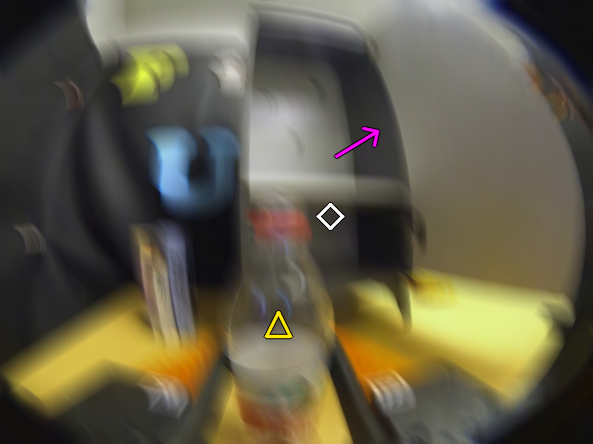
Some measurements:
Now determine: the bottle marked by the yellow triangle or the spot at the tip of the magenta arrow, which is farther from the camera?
spot at the tip of the magenta arrow
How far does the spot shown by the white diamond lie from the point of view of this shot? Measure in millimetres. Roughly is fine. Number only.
673
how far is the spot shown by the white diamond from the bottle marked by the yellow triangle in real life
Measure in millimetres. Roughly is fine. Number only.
590
